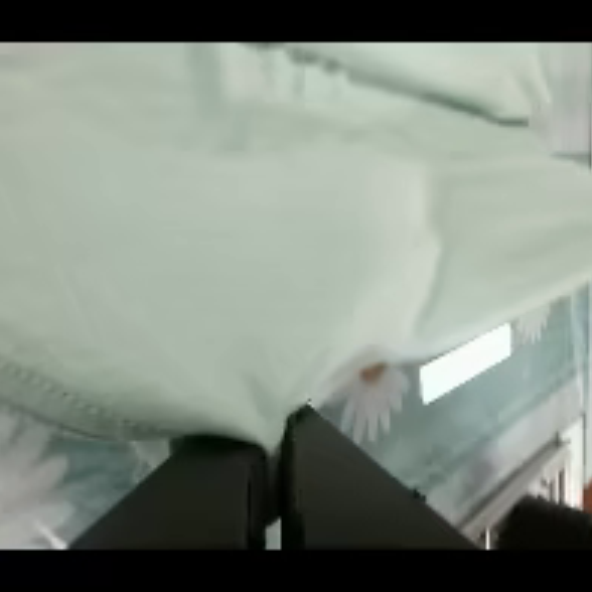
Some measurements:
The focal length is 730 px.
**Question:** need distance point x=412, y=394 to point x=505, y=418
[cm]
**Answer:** The estimated distance from point x=505, y=418 to point x=412, y=394 is 19.8 cm.

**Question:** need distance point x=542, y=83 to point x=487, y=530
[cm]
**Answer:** The estimated distance from point x=487, y=530 to point x=542, y=83 is 43.2 cm.

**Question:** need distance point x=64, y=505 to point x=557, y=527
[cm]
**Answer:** The estimated distance from point x=557, y=527 to point x=64, y=505 is 49.9 cm.

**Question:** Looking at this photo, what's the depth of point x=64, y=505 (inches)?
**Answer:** Measured from the camera, point x=64, y=505 is 12.4 in away.

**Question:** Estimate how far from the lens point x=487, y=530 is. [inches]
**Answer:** From the lens, point x=487, y=530 is about 25.7 in away.

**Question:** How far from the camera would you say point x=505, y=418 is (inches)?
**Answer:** Looking through the camera, point x=505, y=418 is about 28.1 in away.

